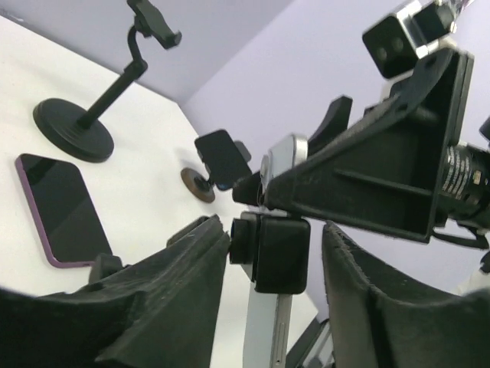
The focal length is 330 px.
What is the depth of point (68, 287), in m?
0.321
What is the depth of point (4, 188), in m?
0.334
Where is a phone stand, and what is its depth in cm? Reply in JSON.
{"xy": [70, 126], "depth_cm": 46.2}
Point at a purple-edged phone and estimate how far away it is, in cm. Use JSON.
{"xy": [65, 216], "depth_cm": 36.3}
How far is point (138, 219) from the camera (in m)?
0.477
